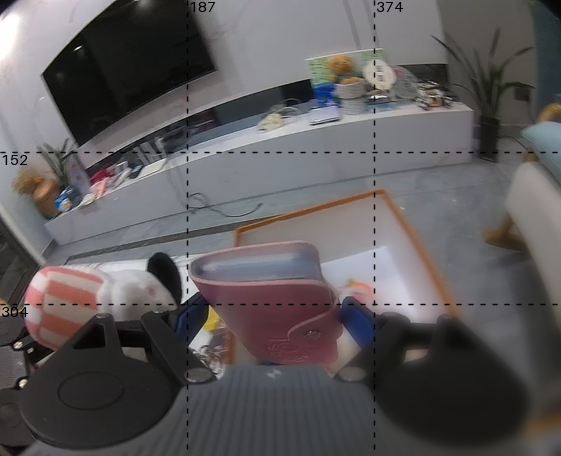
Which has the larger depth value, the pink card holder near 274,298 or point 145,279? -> point 145,279
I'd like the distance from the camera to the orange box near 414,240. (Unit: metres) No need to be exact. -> 0.3
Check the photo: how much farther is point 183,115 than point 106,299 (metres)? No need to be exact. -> 1.3
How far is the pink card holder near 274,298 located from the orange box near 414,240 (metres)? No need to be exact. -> 0.2
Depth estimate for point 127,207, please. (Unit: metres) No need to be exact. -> 1.6
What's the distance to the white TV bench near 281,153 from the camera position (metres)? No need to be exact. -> 1.2
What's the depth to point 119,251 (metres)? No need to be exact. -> 1.5
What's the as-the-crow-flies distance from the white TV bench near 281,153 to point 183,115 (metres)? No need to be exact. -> 0.7
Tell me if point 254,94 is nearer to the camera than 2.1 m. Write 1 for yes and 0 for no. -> 1
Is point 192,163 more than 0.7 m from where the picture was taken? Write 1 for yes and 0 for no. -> 1
